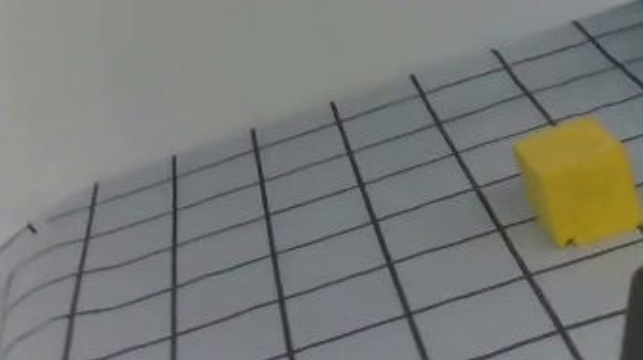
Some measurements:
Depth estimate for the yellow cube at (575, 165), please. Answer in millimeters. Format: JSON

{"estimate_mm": 467}

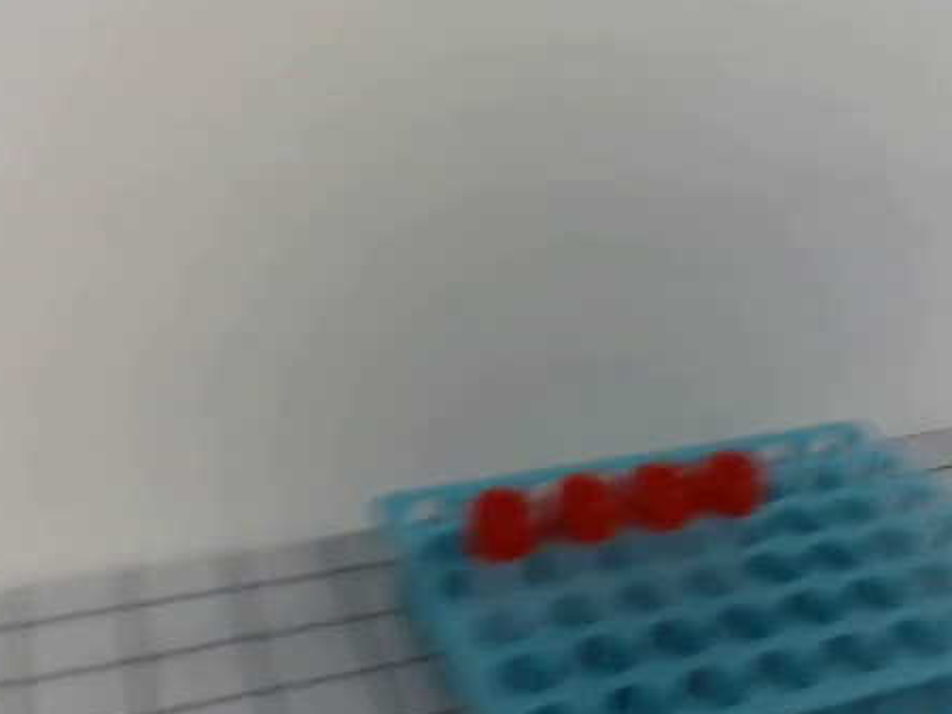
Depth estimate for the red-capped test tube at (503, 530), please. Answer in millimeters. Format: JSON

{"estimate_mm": 498}

